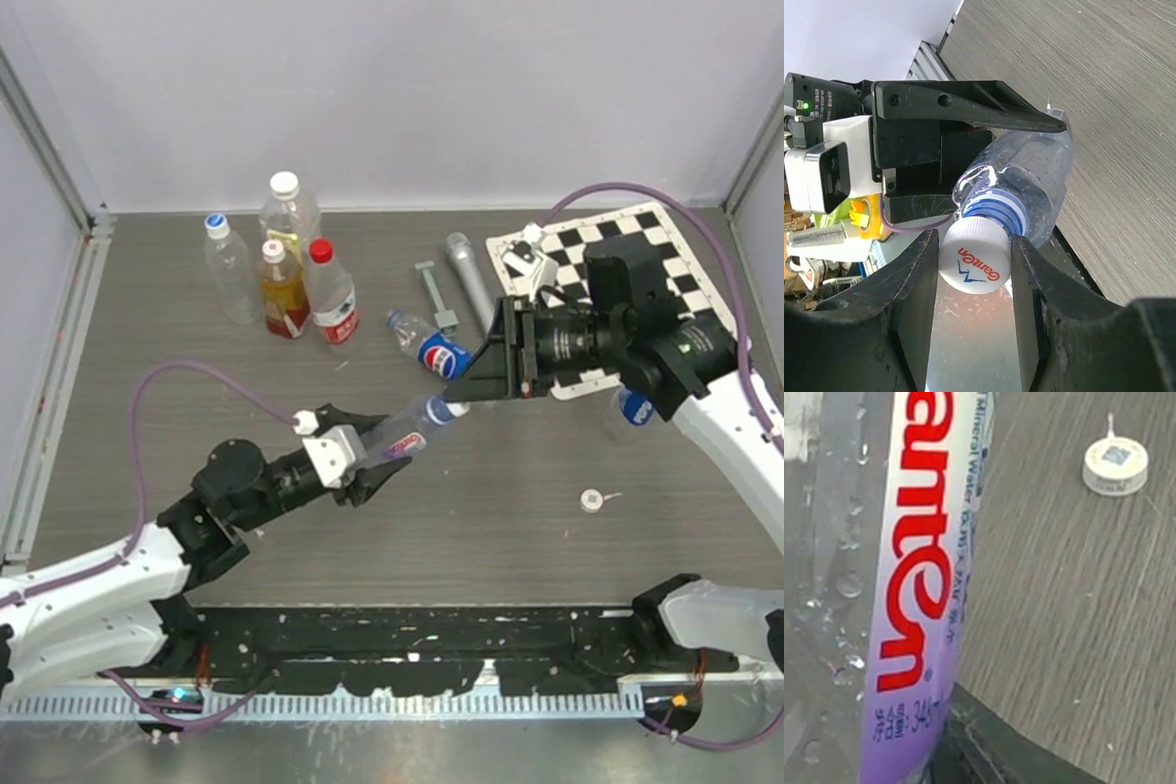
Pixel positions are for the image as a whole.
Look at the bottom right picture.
(1) Next: the spot at (x=802, y=544) or the loose white cap at (x=1116, y=466), which is closer to the camera?
Solution: The spot at (x=802, y=544).
(2) Report the point-to-point distance between the loose white cap at (x=1116, y=466) and the spot at (x=959, y=732). Roughly is fine.
Solution: 336 millimeters.
(3) What's the front-to-back distance from the spot at (x=951, y=674) to the spot at (x=1167, y=641), relative to the camera? Roughly is fine.
Solution: 269 millimeters.
(4) Quick one: the spot at (x=1147, y=744) or the spot at (x=827, y=763), which is farther out from the camera?
Solution: The spot at (x=1147, y=744).
(5) Tell me how far into the scene the spot at (x=959, y=732) sits, measured from the camera. Roughly is fine.
Solution: 115 millimeters.
(6) From this vantage point, how far off is the spot at (x=1014, y=759)? Roughly is fine.
Solution: 104 millimeters.
